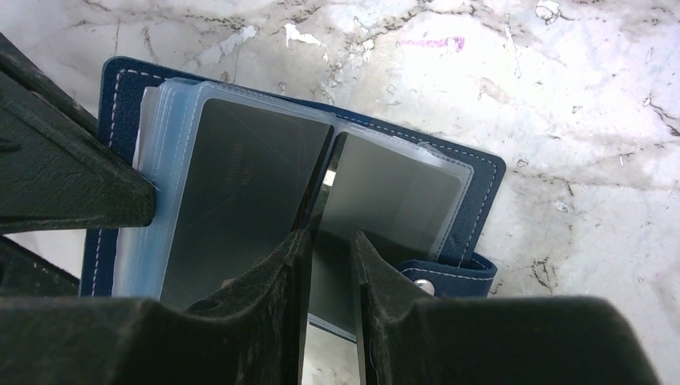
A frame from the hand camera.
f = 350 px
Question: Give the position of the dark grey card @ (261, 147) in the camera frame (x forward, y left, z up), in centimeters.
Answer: (11.9, 2.8, 1.6)

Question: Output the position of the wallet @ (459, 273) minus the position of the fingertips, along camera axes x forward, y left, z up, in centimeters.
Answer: (-1.8, -4.9, -1.1)

